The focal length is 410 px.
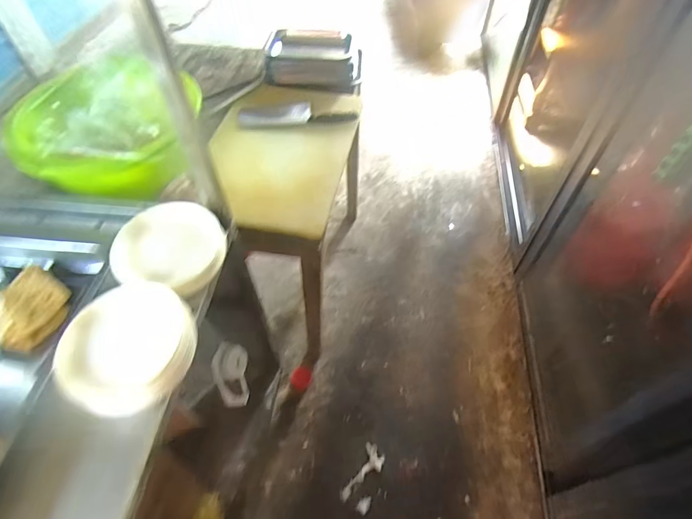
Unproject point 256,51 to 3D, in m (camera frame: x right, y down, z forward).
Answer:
(-0.289, -0.668, 1.306)

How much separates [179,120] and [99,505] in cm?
50.9

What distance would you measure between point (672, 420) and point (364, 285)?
100.9 cm

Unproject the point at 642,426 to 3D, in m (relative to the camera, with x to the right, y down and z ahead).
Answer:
(0.612, 0.345, 0.838)

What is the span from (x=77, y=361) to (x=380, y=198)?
148.6 cm

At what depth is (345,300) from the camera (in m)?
1.552

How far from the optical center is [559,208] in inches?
50.11

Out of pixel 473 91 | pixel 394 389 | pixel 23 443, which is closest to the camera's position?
pixel 23 443

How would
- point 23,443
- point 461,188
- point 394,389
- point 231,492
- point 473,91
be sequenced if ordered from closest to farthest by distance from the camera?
1. point 23,443
2. point 231,492
3. point 394,389
4. point 461,188
5. point 473,91

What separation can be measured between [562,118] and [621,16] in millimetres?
492

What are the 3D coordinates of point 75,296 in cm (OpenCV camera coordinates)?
(-43.6, 5.9, 65.3)

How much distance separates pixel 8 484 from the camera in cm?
48.4

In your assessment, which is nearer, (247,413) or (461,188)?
(247,413)

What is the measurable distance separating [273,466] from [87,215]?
2.791 feet

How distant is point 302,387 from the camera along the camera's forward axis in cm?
135.8

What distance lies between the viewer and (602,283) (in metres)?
1.382

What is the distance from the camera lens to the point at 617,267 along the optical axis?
1335mm

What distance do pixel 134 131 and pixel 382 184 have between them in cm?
126.9

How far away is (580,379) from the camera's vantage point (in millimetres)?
1294

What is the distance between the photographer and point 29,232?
748 millimetres

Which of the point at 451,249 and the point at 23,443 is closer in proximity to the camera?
the point at 23,443

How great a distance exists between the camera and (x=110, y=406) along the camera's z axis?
0.541 metres

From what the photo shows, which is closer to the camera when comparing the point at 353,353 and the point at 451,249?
the point at 353,353
